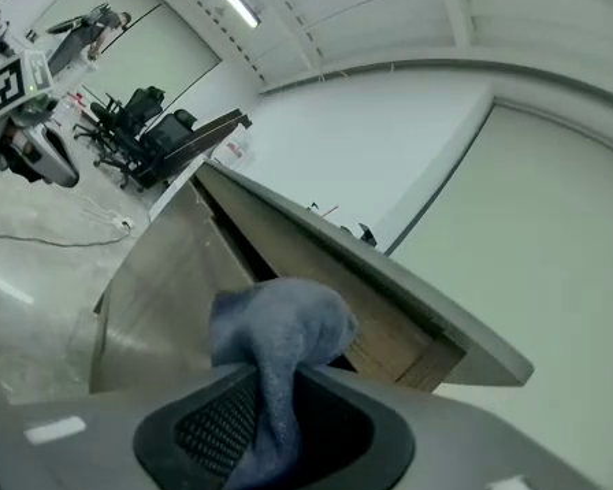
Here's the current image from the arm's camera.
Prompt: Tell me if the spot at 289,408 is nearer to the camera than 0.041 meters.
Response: No

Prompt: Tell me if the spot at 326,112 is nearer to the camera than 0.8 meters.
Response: No

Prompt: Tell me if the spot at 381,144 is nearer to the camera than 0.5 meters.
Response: No

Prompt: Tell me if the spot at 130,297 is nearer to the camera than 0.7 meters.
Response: Yes

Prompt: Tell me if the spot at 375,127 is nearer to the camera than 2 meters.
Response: Yes

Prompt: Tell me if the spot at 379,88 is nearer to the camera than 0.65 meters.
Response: No

